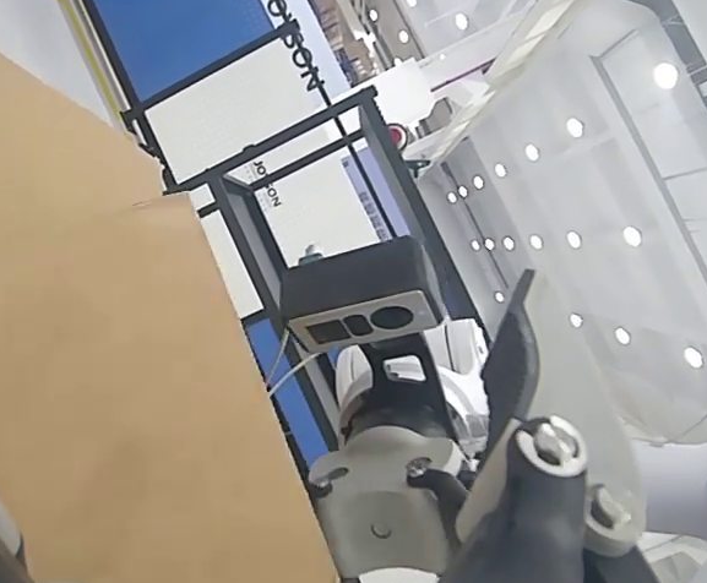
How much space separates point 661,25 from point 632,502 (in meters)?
5.334

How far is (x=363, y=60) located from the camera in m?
5.567

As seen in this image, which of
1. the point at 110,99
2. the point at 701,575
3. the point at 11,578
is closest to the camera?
the point at 11,578

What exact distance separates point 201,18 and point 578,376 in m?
3.723

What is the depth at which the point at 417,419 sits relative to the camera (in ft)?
1.067

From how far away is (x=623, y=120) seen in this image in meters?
5.199

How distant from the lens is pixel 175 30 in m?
3.325

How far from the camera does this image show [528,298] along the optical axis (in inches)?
4.70

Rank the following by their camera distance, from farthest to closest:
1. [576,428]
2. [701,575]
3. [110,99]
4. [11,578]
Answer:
[110,99]
[701,575]
[576,428]
[11,578]

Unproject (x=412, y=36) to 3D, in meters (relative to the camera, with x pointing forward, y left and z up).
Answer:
(5.841, -0.588, 2.520)

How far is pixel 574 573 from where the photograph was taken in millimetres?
79

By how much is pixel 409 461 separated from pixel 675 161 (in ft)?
17.846

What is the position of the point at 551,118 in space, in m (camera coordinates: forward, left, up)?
(5.818, -1.844, 1.630)

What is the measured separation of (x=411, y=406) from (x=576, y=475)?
249 millimetres

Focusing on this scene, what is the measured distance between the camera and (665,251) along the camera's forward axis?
5.442 m

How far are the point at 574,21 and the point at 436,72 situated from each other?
1.155 m

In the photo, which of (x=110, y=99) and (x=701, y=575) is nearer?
(x=701, y=575)

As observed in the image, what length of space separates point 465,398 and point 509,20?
18.095ft

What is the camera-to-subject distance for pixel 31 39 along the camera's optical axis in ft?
7.855

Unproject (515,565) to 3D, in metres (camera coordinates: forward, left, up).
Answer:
(0.076, -0.019, -0.032)

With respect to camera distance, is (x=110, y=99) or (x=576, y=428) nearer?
(x=576, y=428)

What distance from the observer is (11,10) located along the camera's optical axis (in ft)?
7.570
